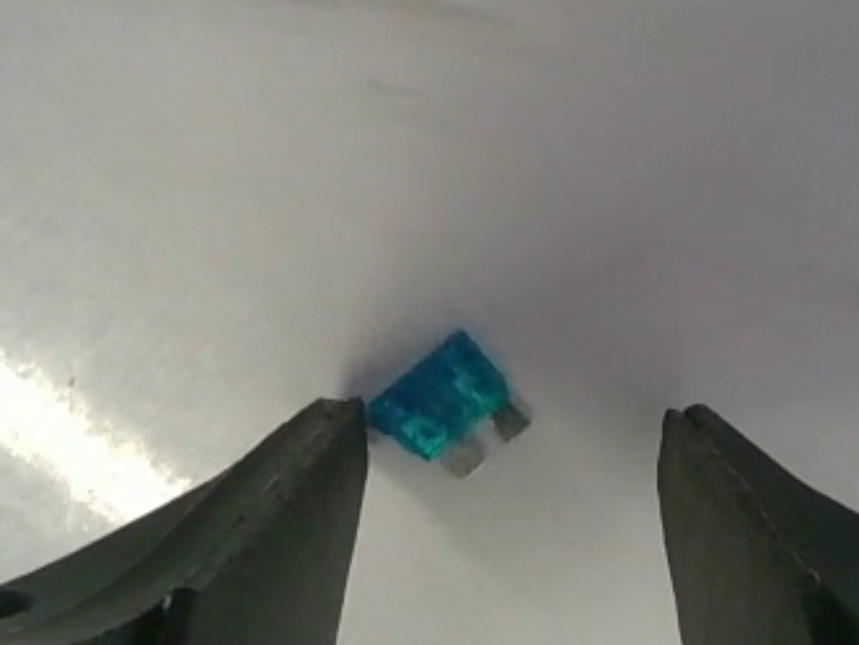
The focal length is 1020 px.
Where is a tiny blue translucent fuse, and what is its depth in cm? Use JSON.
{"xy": [441, 405], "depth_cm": 15.0}
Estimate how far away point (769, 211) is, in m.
0.14
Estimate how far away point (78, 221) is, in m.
0.14
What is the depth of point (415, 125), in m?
0.14
